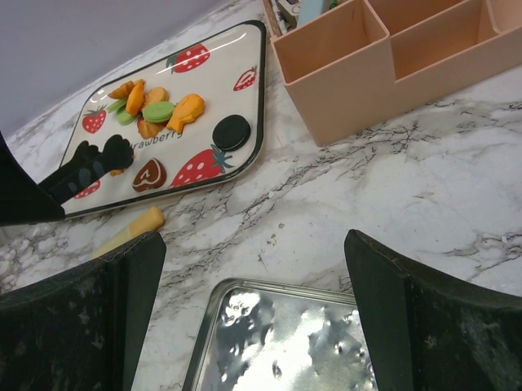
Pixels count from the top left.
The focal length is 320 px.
gripper pushed 0.079 m where it points... still short of the brown heart cookie seen at 151,177?
=> yes
Along the approach axis, how far is the black round cookie seen at 231,134 ahead of the jaws? (Unit: m)
=> Along the tool axis, the black round cookie seen at 231,134 sits beyond the tool tip by 0.207 m.
How far do I shift left or right to line up with the silver tin seen at 274,337? (Unit: m)
=> The side offset from the fingertips to the silver tin seen at 274,337 works out to 0.014 m to the right.
lateral delta fingertips to the brown heart cookie seen at 151,177
(Unit: m)
=> Compared with the fingertips, the brown heart cookie seen at 151,177 sits off to the side by 0.131 m to the left.
how far left-right is the black round cookie seen at 231,134 relative to the hand
(Unit: m)
=> To be in line with the black round cookie seen at 231,134, the fingertips should slide 0.030 m to the left.
